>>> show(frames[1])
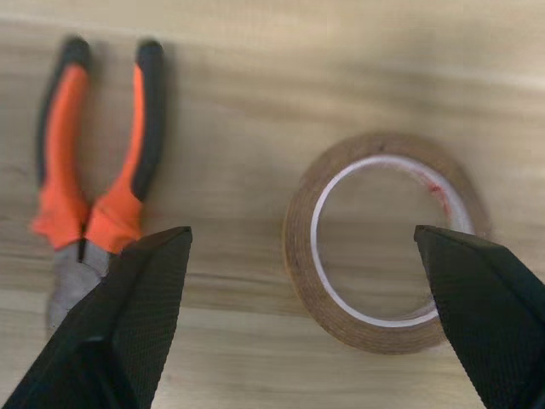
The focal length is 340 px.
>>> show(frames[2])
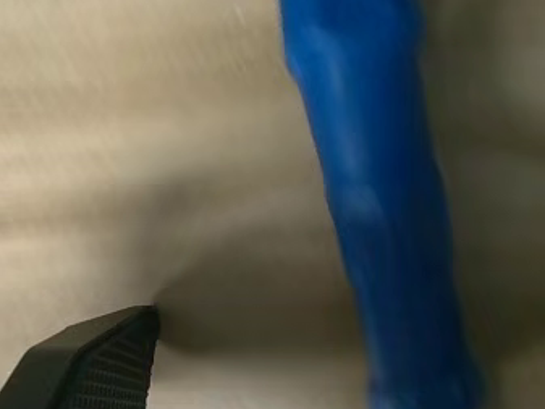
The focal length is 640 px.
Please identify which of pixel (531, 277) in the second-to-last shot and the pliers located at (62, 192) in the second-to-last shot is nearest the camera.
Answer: pixel (531, 277) in the second-to-last shot
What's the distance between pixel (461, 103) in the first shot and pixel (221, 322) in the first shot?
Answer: 15.6 cm
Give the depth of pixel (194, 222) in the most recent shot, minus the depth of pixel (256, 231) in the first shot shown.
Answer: -4.0 cm
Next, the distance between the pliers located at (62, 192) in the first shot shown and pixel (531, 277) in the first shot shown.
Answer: 14.7 cm
